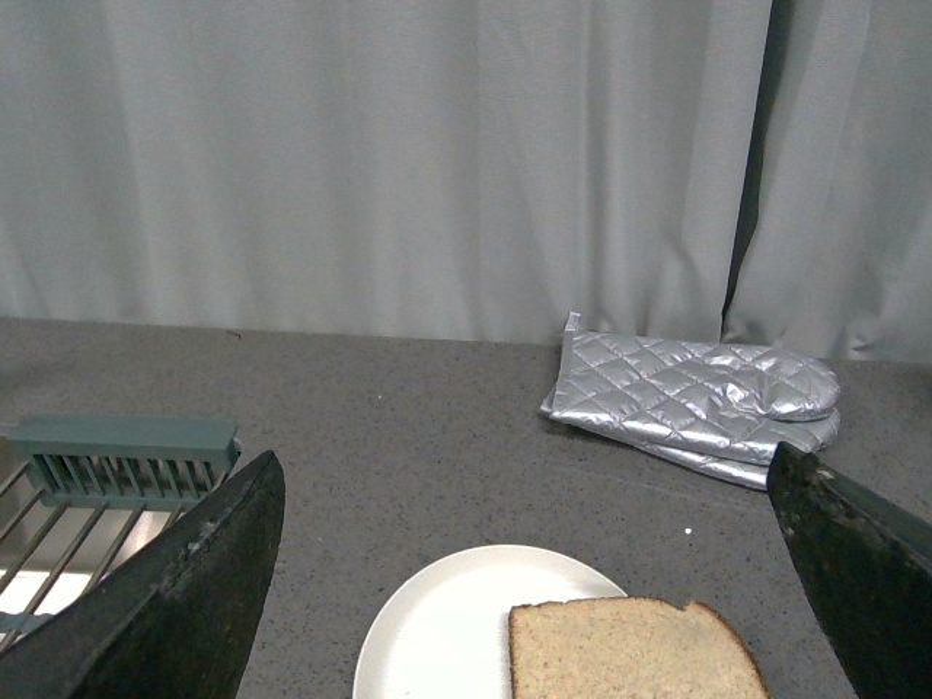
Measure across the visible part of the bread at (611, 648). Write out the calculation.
True size ≈ 13.4 cm
Endpoints: (510, 648), (744, 648)
Size in the image = 744 - 510 = 234 px
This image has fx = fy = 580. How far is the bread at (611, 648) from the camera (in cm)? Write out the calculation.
Distance = focal length × true size / size in the image = 580 × 13.4 / 234 = 33.2 cm
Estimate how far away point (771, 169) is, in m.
0.527
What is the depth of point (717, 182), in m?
0.539
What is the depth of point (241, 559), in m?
0.082
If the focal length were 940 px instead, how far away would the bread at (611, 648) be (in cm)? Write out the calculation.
Distance = focal length × true size / size in the image = 940 × 13.4 / 234 = 53.8 cm
